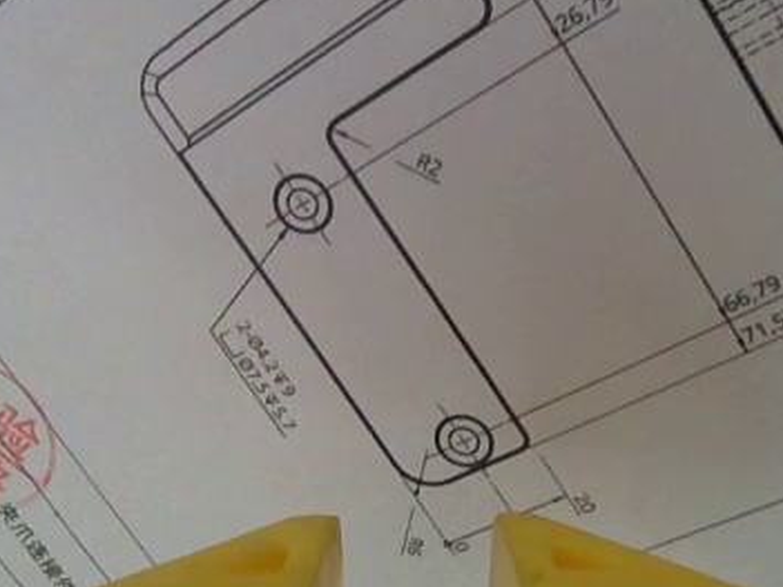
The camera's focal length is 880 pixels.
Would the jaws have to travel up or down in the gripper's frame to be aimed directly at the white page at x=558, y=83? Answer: up
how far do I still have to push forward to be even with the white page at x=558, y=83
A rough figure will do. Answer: 2 centimetres
